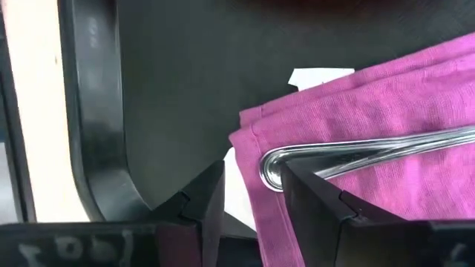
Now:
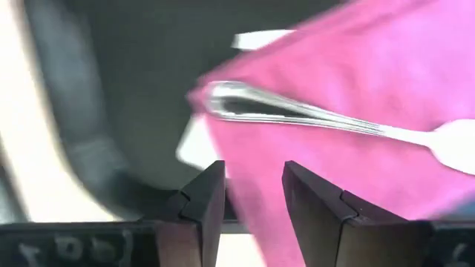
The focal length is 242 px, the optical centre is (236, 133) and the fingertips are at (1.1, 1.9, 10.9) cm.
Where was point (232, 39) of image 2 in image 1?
[291, 74]
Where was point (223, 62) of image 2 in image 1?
[275, 100]
